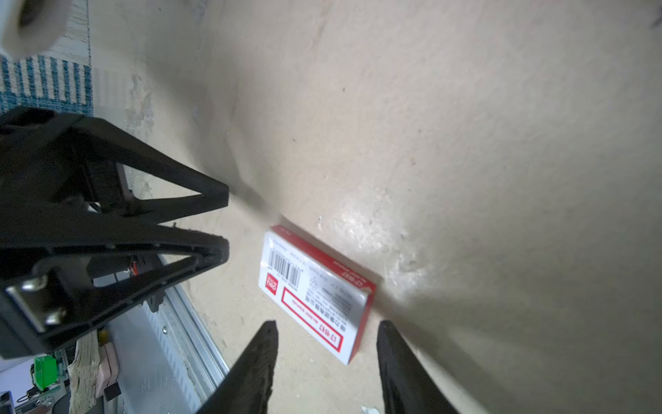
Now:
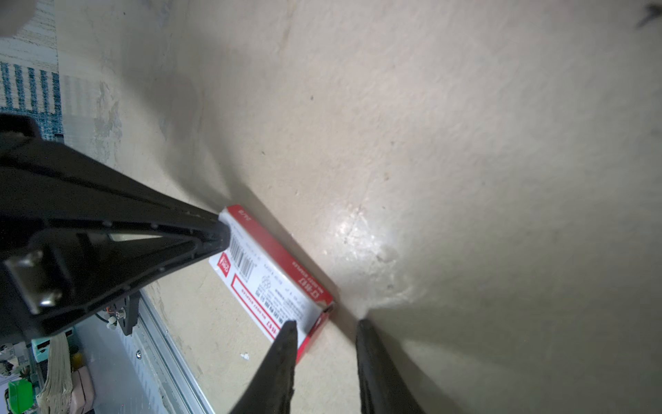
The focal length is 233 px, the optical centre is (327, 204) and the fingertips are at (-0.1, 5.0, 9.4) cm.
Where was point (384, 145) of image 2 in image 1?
[411, 133]
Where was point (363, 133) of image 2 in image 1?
[392, 122]
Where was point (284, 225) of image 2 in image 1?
[312, 207]
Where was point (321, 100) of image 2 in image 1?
[352, 91]
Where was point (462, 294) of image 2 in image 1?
[481, 268]
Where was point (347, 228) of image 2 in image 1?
[373, 209]
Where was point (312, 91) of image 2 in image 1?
[345, 83]
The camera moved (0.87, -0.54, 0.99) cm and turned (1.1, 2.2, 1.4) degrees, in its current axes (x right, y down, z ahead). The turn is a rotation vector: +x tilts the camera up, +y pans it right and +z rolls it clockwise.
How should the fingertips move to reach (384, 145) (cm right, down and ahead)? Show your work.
In image 1: (411, 133)
Lens distortion: small
Without the rotation = (411, 133) rotated by (-1.1, -2.2, -1.4) degrees = (399, 137)
Disparity in x = 399 - 384 = 15 px
Pixels from centre = 399 - 327 = 72 px
Depth = (focal length × move right - pixels from centre × move ahead) / disparity = (233 × 0.87 - 72 × 0.99) / 15 = (202.71 - 71.28) / 15 = 131.43 / 15 = 8.8 cm
Right of the camera = (x - centre x) × depth / focal length = (384 - 327) × 8.8 / 233 = 2.2 cm
Down from the camera = (y - centre y) × depth / focal length = (145 - 204) × 8.8 / 233 = -2.2 cm
Offset = (right, down, depth) - fingertips = (2.2, -2.2, 8.8) - (-0.1, 5.0, 9.4) = (2.3, -7.2, -0.6) cm
Would closing now pinch that exact spot? no
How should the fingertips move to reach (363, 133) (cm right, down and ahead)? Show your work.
In image 1: (392, 122)
Lens distortion: small
Without the rotation = (392, 122) rotated by (-1.1, -2.2, -1.4) degrees = (380, 126)
Disparity in x = 380 - 363 = 17 px
Pixels from centre = 380 - 327 = 53 px
Depth = (focal length × move right - pixels from centre × move ahead) / disparity = (233 × 0.87 - 53 × 0.99) / 17 = (202.71 - 52.47) / 17 = 150.24 / 17 = 8.8 cm
Right of the camera ≈ 1.4 cm
Down from the camera ≈ -2.5 cm
Offset = (right, down, depth) - fingertips = (1.4, -2.5, 8.8) - (-0.1, 5.0, 9.4) = (1.5, -7.5, -0.6) cm
Would closing now pinch that exact spot? no
